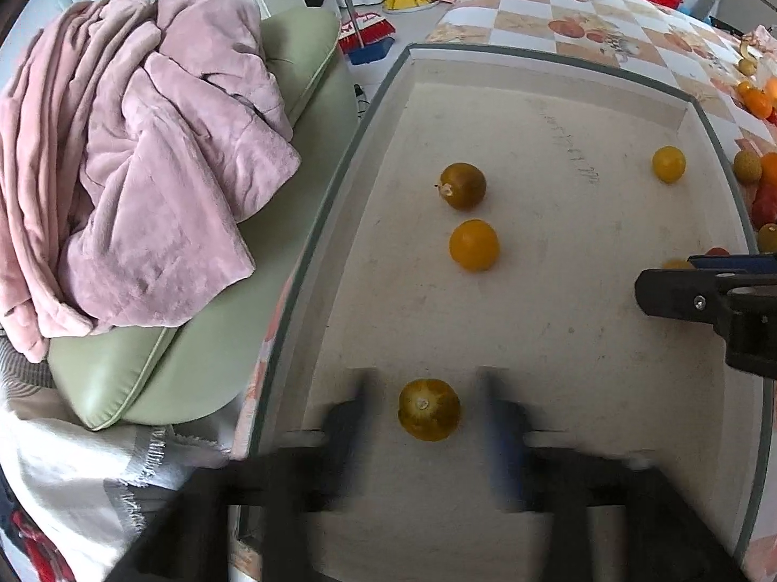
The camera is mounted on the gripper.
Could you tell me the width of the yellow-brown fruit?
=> 2.2 cm.
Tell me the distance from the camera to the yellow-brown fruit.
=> 10.8 cm.
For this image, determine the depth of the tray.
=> 17.1 cm.
